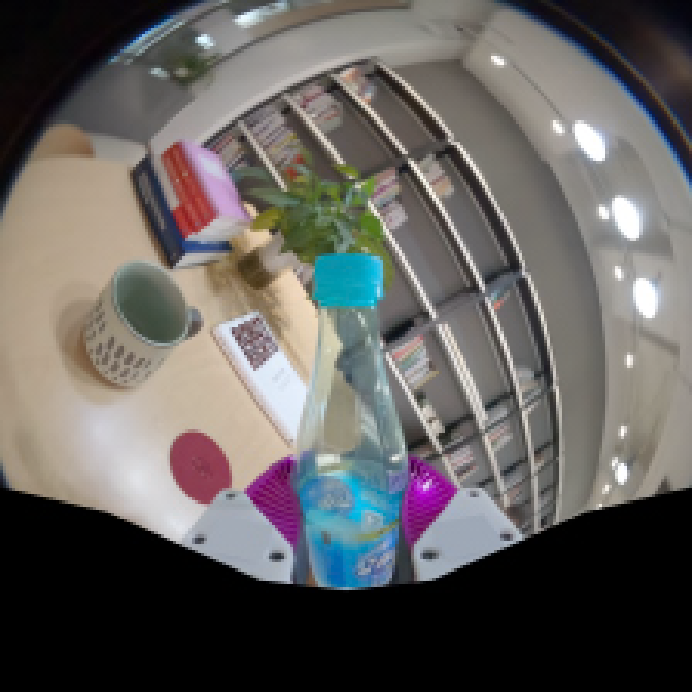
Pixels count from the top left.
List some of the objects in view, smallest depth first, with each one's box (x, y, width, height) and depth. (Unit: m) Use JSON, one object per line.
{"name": "patterned ceramic mug", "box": [83, 260, 118, 126], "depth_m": 0.233}
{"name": "dark red round coaster", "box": [170, 432, 62, 72], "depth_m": 0.249}
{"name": "red book", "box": [161, 148, 43, 84], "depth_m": 0.300}
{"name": "red book", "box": [170, 142, 46, 84], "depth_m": 0.317}
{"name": "dark blue book", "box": [133, 158, 99, 111], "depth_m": 0.336}
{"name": "green potted plant", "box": [235, 148, 160, 142], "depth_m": 0.464}
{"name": "metal bookshelf", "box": [247, 59, 318, 475], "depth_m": 1.941}

